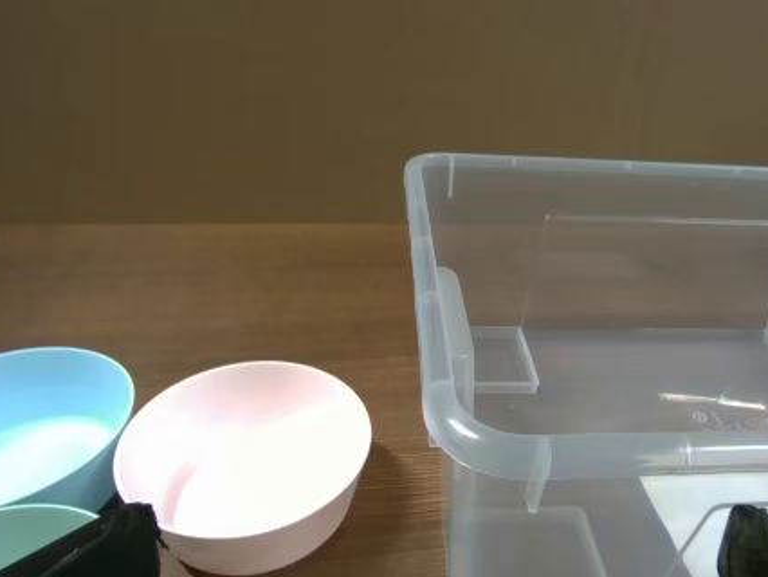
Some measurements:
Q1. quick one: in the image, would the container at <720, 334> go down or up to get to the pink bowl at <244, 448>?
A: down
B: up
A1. A

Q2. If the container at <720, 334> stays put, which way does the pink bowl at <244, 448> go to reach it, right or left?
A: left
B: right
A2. B

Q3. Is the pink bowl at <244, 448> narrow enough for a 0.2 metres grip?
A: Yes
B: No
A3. A

